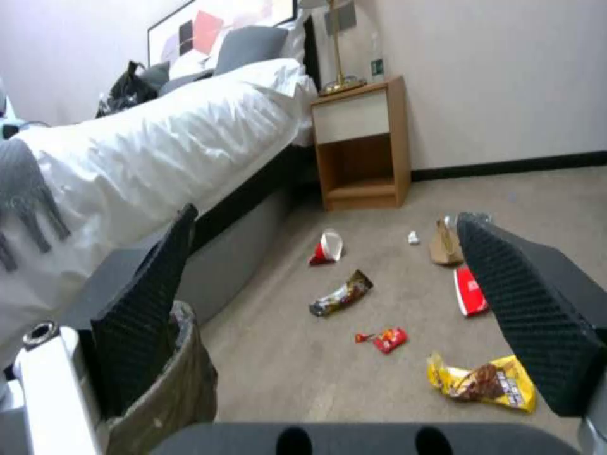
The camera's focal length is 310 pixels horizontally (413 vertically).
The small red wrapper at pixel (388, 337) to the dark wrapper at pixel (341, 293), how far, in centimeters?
Approximately 21 centimeters.
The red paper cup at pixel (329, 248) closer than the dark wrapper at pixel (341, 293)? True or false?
False.
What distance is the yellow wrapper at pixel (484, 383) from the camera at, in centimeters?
Approximately 58 centimeters.
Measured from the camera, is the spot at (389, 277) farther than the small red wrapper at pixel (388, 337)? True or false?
True.
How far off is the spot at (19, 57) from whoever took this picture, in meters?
Approximately 3.09 meters.
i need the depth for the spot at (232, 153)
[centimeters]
Approximately 106 centimeters.
